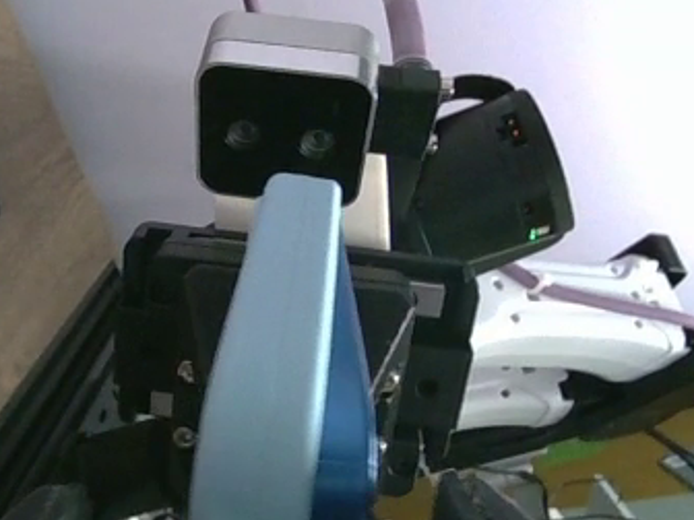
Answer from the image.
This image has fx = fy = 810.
Pixel 540,273 and pixel 300,407: which one is nearer to the camera?
=> pixel 300,407
How much distance separates the camera from pixel 69,479? (in inches)
=> 21.1
From the camera's point of view, is pixel 155,399 or pixel 133,502 farther away?
=> pixel 133,502
